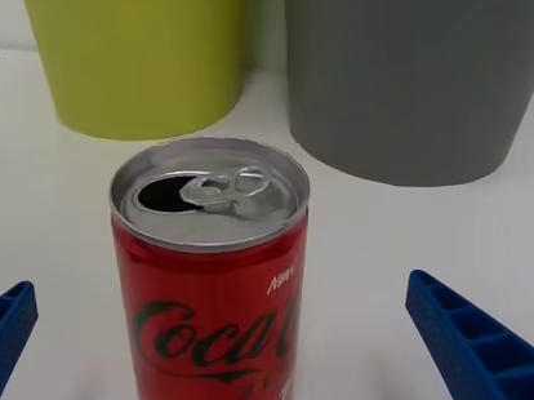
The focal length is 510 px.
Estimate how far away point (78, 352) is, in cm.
21.1
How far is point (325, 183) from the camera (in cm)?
32.5
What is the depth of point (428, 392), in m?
0.19
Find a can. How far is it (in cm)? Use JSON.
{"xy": [210, 262], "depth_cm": 11.3}
